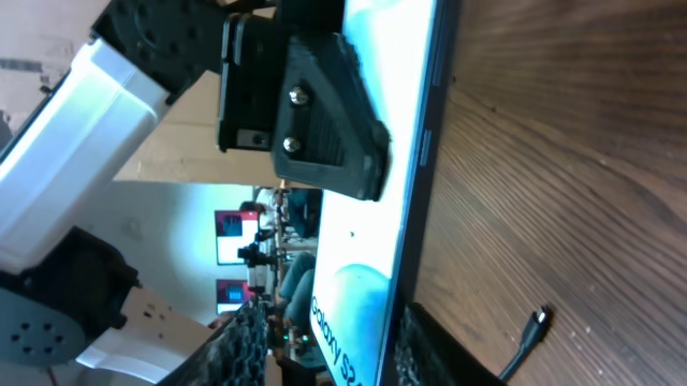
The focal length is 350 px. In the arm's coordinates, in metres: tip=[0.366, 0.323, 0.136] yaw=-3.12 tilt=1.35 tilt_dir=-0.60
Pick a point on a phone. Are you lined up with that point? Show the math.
Phone: pixel (369, 247)
Going straight down, the gripper lands at: (378, 317)
Offset right in the image: about -0.007 m
Offset up in the image: about 0.020 m
Image right, in the arm's axes = (cos(yaw), sin(yaw)) = (cos(-3.12), sin(-3.12)) = (-1.000, -0.022)
Image up, in the arm's axes = (-sin(yaw), cos(yaw)) = (0.022, -1.000)
Move = offset right * image right + offset up * image up = -0.007 * (-1.000, -0.022) + 0.020 * (0.022, -1.000) = (0.007, -0.020) m
Goal = tip + move = (0.366, 0.323) + (0.007, -0.020) = (0.373, 0.303) m
Length of the move = sqrt(0.007^2 + (-0.020)^2) = 0.021 m
Lined up (within 0.02 m)? 0.021 >= 0.02, so no
